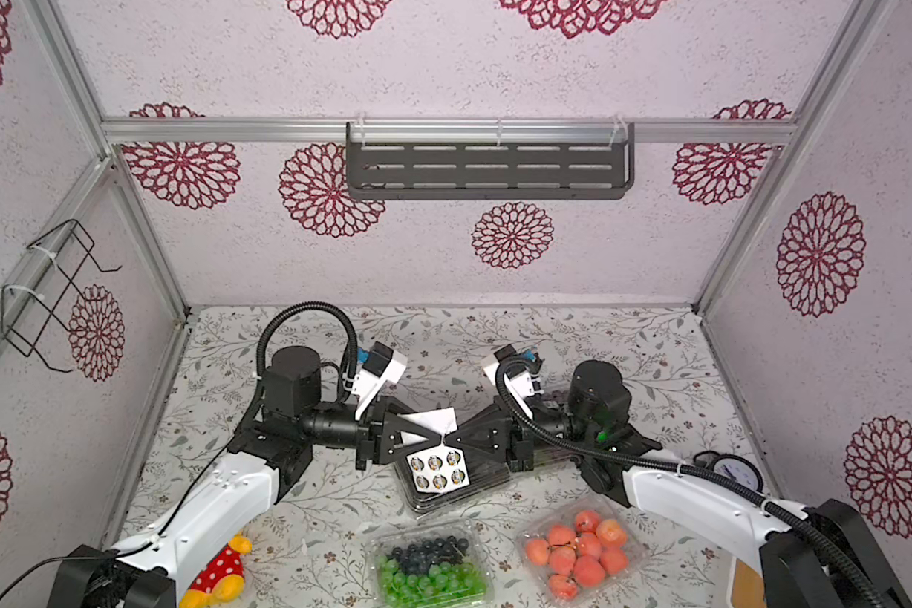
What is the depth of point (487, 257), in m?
1.192
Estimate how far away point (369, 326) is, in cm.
121.5
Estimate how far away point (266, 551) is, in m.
0.890
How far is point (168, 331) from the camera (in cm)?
125.6
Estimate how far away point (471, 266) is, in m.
1.211
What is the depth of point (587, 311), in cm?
123.6
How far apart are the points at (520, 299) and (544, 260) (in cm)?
11.5
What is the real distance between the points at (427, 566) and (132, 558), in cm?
46.2
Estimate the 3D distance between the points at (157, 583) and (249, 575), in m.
0.471
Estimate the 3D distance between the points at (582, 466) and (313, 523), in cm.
47.6
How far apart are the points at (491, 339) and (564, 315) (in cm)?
18.7
